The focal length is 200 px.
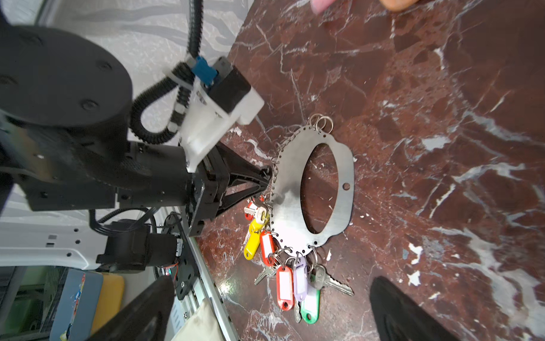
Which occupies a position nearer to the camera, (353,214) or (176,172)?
(176,172)

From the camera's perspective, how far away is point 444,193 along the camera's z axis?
189mm

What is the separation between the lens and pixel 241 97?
0.552 feet

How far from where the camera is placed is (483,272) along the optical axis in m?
0.162

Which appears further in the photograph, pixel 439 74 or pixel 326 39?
pixel 326 39

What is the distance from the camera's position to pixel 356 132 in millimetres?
260

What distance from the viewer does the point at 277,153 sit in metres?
0.343

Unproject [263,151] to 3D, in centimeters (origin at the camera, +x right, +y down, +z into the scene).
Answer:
(-1.7, -3.3, 36.7)

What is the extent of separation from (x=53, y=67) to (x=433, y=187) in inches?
11.31

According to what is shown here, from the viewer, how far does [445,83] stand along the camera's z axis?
0.212m

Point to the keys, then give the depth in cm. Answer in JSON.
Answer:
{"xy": [284, 287], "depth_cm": 26.0}

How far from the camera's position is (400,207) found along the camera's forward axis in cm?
20.8

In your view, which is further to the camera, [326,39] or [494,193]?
[326,39]

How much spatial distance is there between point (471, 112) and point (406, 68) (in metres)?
0.084

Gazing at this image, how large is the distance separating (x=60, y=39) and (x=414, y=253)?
295 millimetres

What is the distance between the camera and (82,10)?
439mm

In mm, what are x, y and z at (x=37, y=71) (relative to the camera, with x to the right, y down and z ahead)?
(-110, -44, 92)

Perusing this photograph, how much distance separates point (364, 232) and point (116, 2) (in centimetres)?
68.2
